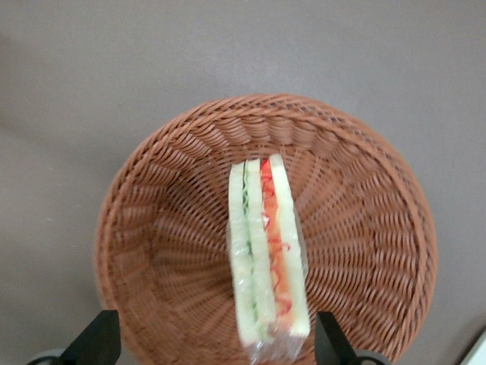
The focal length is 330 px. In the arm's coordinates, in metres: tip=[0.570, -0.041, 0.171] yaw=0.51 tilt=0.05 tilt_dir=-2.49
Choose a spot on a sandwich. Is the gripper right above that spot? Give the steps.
Sandwich: at (267, 258)
Where the gripper would land: (231, 266)
Gap right in the image ≈ 0.025 m
Gap up in the image ≈ 0.006 m
Image right, in the arm's axes = (cos(yaw), sin(yaw)) = (cos(0.51), sin(0.51)) = (0.873, 0.488)
Image up, in the arm's axes = (-sin(yaw), cos(yaw)) = (-0.488, 0.873)
Move = gap right × image right + gap up × image up = 0.025 × (0.873, 0.488) + 0.006 × (-0.488, 0.873) = (0.019, 0.017) m
New position = tip + move = (0.570, -0.041) + (0.019, 0.017) = (0.589, -0.024) m
Length of the move = √(0.019² + 0.017²) = 0.025 m
Lined up (within 0.02 m)? 0.025 ≥ 0.02, so no
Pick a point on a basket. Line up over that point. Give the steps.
Basket: at (140, 180)
Where the gripper would land: (231, 266)
Gap right in the image ≈ -0.080 m
Gap up in the image ≈ 0.057 m
Image right, in the arm's axes = (cos(yaw), sin(yaw)) = (cos(0.51), sin(0.51)) = (0.873, 0.488)
Image up, in the arm's axes = (-sin(yaw), cos(yaw)) = (-0.488, 0.873)
Move = gap right × image right + gap up × image up = -0.080 × (0.873, 0.488) + 0.057 × (-0.488, 0.873) = (-0.098, 0.011) m
New position = tip + move = (0.570, -0.041) + (-0.098, 0.011) = (0.472, -0.030) m
Length of the move = √((-0.098)² + 0.011²) = 0.099 m
Lined up before moving (within 0.02 m)? 0.099 ≥ 0.02, so no
